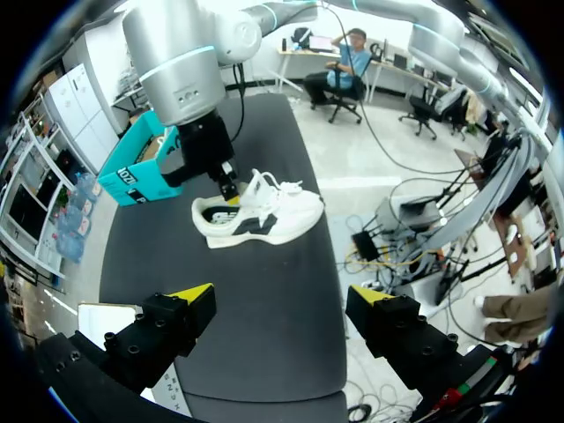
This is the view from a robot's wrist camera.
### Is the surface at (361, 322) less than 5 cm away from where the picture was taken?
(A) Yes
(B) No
B

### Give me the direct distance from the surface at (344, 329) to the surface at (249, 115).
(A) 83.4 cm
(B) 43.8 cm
A

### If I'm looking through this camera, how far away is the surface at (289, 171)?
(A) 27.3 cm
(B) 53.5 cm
B

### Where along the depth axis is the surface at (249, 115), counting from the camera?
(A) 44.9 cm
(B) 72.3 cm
B

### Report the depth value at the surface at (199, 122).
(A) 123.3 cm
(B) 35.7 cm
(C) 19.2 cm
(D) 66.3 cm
C

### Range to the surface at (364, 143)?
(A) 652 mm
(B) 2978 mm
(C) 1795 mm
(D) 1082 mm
C

